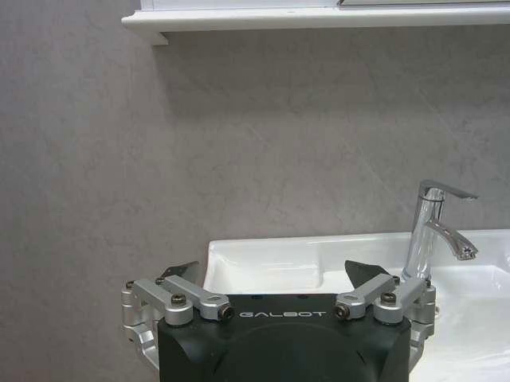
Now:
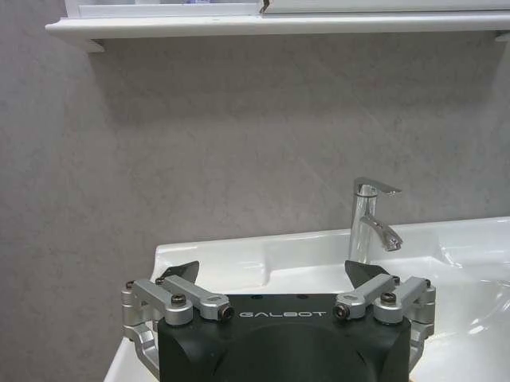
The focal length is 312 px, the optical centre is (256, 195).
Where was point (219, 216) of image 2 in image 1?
[273, 214]
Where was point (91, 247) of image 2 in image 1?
[144, 239]
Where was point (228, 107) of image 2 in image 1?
[289, 103]
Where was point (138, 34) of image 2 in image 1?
[210, 27]
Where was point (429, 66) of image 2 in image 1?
[508, 61]
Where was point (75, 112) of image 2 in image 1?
[136, 105]
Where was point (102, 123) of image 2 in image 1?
[162, 117]
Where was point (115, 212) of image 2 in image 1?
[170, 206]
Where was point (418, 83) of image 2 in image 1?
[493, 81]
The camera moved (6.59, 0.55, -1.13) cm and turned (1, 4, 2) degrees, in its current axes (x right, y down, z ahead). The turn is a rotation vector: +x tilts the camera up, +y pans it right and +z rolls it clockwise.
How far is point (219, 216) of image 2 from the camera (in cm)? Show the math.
Same point in image 1: (273, 214)
Lens distortion: small
With the camera's turn undone = (273, 214) rotated by (-1, -4, -2) degrees = (252, 219)
Shift in x = 252 - 219 = 33 px
Pixels from centre = 252 - 256 = -4 px
Depth = (focal length * move right - pixels from centre * move ahead) / shift = (312 * 6.59 - (-4) * (-1.13)) / 33 = (2056.08 - 4.52) / 33 = 2051.56 / 33 = 62.2 cm
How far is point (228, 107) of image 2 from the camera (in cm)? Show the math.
Same point in image 1: (289, 103)
Lens distortion: small
With the camera's turn undone = (289, 103) rotated by (-1, -4, -2) degrees = (264, 109)
Shift in x = 264 - 228 = 36 px
Pixels from centre = 264 - 256 = 8 px
Depth = (focal length * move right - pixels from centre * move ahead) / shift = (312 * 6.59 - 8 * (-1.13)) / 36 = (2056.08 - (-9.04)) / 36 = 2065.12 / 36 = 57.4 cm
